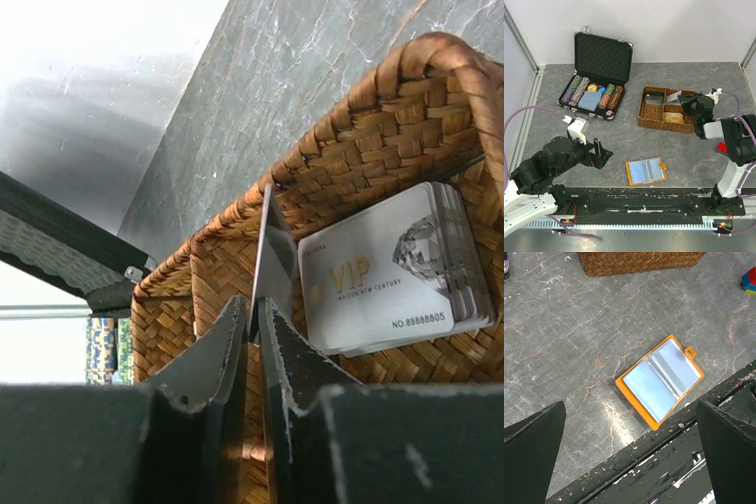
What's the depth to the spot at column 493, row 344?
6.4 inches.

what is distance of the thin credit card at column 273, row 246 to the camera
6.2 inches.

Need the camera-distance difference: the spot at column 135, row 165 minus the spot at column 121, row 32.
6.4 inches.

What's the length of the vector from the spot at column 58, row 313 to the thin credit card at column 273, row 246?
32.9 inches.

Which one is deeper in the image, the spot at column 62, row 92 or the spot at column 58, row 313?
The spot at column 58, row 313.

Which is farther out, the spot at column 422, row 330 or the spot at column 295, row 391?
The spot at column 422, row 330.

Could you tell me how far apart the spot at column 121, row 32 and the spot at column 422, row 330 really are?
14.5 inches.

